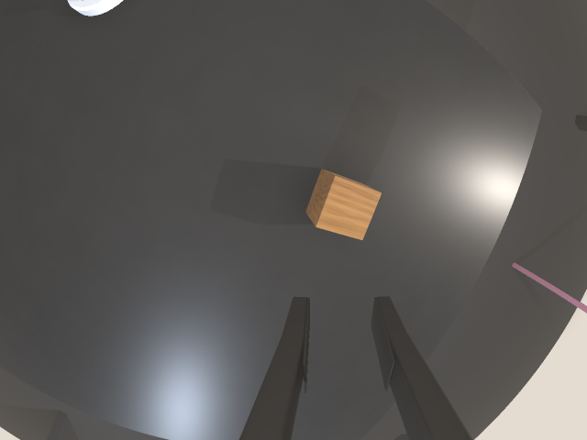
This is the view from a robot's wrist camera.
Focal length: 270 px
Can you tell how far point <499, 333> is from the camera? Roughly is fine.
1.81 m
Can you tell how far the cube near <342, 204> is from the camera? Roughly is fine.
0.24 m
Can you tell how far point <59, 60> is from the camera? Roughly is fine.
0.19 m
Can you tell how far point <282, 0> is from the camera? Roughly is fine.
0.21 m
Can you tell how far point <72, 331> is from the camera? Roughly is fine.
0.28 m
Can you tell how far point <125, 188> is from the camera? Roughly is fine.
0.25 m
